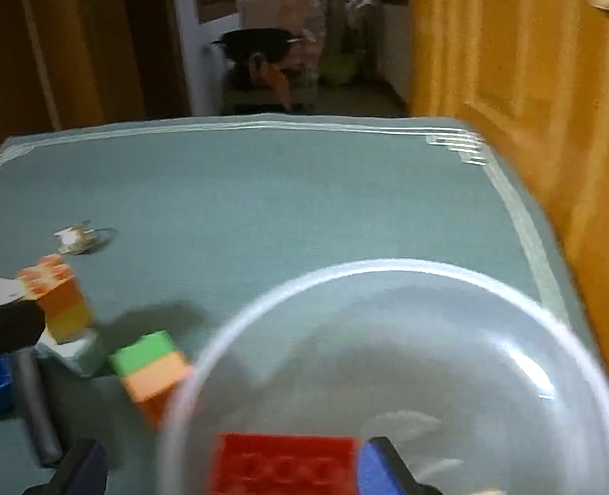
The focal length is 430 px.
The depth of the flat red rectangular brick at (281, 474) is 16.9 centimetres.
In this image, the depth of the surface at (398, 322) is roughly 25.4 centimetres.
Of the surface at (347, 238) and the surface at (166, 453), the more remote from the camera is the surface at (347, 238).
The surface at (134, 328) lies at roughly 27.0 centimetres from the camera.
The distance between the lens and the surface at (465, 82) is 61.9 centimetres.
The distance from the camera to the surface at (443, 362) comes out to 23.7 centimetres.
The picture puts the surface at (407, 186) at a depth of 42.1 centimetres.
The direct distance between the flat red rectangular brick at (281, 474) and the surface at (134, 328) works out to 15.4 centimetres.
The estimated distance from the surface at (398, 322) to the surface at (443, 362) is 3.7 centimetres.
